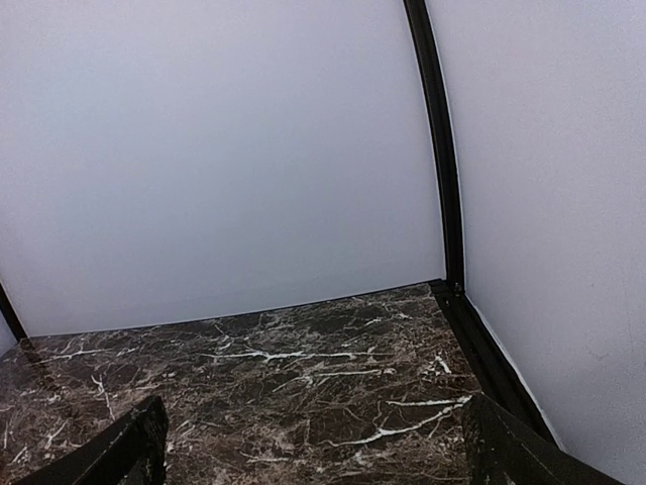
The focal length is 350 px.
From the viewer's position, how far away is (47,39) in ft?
1.67

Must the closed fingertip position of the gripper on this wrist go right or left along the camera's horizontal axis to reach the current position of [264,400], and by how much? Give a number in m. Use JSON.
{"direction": "left", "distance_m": 0.065}

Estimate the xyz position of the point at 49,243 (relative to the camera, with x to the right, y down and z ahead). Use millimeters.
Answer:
(-643, -1, 676)

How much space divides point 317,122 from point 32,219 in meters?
0.72

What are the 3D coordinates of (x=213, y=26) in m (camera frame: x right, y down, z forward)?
(-0.177, -0.383, 0.513)

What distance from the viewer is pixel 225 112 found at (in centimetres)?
56.8

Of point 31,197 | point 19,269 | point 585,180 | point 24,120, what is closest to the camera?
point 585,180

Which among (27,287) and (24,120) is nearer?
(24,120)

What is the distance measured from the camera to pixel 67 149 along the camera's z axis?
597mm

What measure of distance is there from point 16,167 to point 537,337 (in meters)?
1.07

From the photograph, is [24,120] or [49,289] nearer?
[24,120]

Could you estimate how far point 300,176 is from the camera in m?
0.60

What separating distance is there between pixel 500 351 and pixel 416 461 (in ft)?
0.76

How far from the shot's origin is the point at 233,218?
2.076ft

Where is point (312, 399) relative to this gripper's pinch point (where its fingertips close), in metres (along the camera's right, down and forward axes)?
(-0.002, 0.147, 0.319)

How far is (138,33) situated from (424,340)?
0.73 meters

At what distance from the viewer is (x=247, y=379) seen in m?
0.47

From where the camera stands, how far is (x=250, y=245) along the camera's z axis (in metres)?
0.65

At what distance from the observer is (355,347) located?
497mm

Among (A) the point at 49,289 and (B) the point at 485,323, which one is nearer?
(B) the point at 485,323

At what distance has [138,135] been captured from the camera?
0.59m

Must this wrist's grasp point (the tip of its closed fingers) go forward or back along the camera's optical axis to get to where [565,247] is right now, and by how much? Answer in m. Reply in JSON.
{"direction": "forward", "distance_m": 0.176}

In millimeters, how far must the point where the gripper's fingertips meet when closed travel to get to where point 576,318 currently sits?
303

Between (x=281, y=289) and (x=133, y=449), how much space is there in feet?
1.99

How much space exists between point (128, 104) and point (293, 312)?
511 millimetres

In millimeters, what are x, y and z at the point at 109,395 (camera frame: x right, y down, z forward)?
(-345, 256, 476)

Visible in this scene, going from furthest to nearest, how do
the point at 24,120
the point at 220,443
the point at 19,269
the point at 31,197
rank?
the point at 19,269
the point at 31,197
the point at 24,120
the point at 220,443
